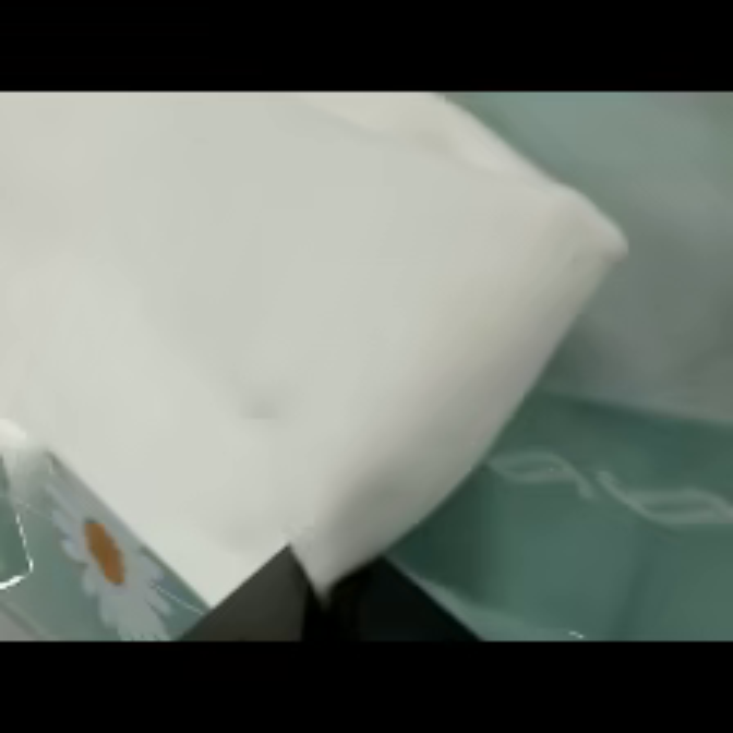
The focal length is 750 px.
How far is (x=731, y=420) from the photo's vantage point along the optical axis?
0.466ft

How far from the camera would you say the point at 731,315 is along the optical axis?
0.13m

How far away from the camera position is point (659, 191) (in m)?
0.13
